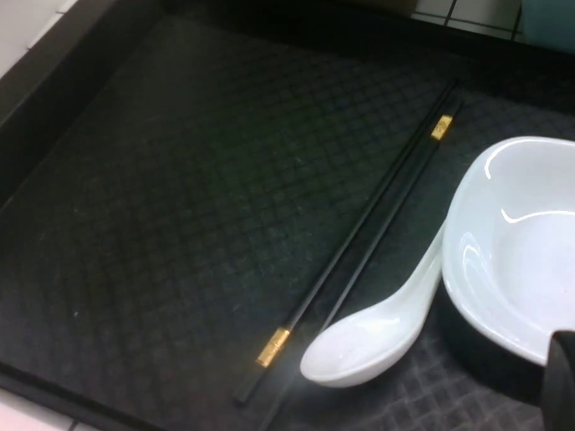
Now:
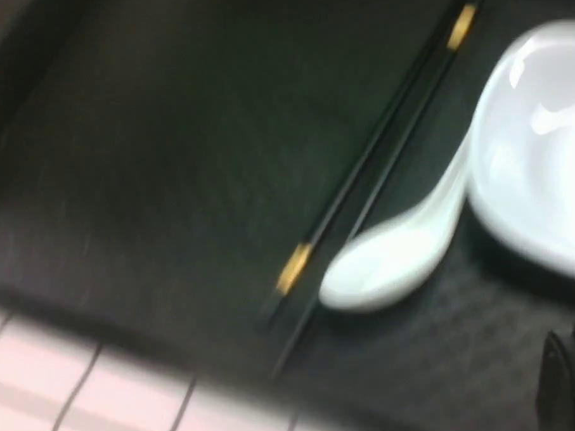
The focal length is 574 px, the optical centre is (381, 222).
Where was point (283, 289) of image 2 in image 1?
[260, 370]
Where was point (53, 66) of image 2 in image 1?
[58, 149]
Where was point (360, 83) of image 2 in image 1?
[344, 178]
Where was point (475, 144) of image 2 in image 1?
[449, 235]
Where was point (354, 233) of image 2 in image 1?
[332, 316]
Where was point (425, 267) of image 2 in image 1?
[397, 350]
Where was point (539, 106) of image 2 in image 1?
[504, 208]
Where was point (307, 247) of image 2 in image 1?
[288, 327]
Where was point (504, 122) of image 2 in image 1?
[474, 219]
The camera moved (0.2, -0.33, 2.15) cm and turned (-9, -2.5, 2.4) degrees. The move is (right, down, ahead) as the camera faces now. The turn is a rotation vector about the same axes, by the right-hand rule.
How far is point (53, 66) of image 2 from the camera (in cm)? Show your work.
Same point in image 1: (58, 149)
Lens distortion: small
Corrected for the turn = (58, 149) rotated by (9, 2.5, -2.4) degrees = (76, 71)
Shift in x = 76 - 53 = 23 px
Pixels from centre = 76 - 381 = -305 px
Depth = (focal length * move right - pixels from centre * move ahead) / shift = (574 * 0.2 - (-305) * 2.15) / 23 = (114.8 - (-655.75)) / 23 = 770.55 / 23 = 33.5 cm
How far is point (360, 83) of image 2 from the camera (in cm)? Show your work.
Same point in image 1: (344, 178)
Lens distortion: small
Corrected for the turn = (344, 178) rotated by (9, 2.5, -2.4) degrees = (365, 87)
Shift in x = 365 - 360 = 5 px, too small to triangulate
Depth ~ 31.2 cm
